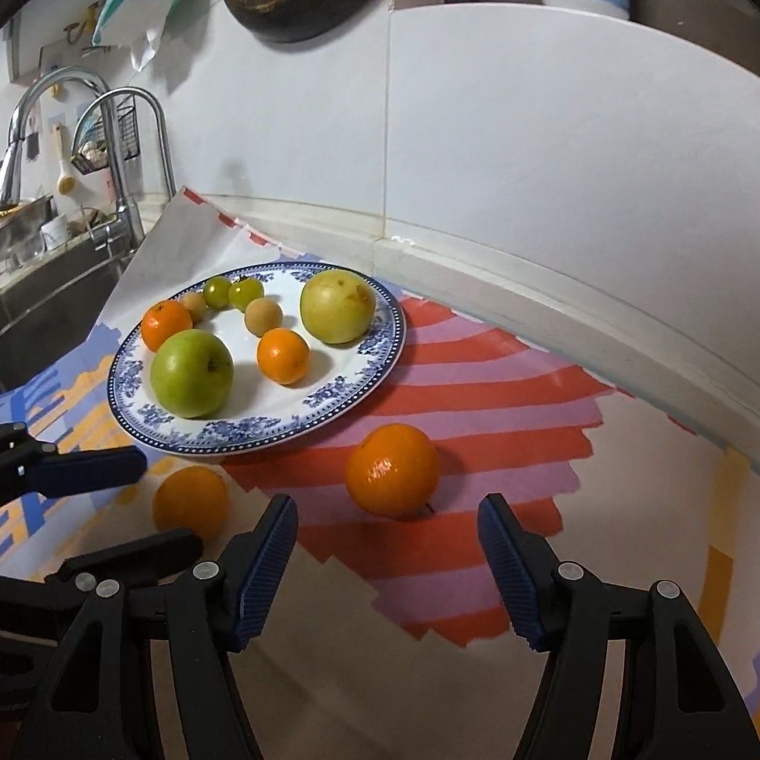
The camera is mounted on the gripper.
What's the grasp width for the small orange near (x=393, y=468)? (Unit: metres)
0.04 m

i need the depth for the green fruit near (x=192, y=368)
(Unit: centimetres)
16 cm

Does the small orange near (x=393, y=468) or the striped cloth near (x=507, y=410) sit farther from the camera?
The striped cloth

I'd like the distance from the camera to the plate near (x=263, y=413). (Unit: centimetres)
19 cm

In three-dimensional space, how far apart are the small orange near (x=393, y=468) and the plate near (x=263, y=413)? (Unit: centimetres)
9 cm

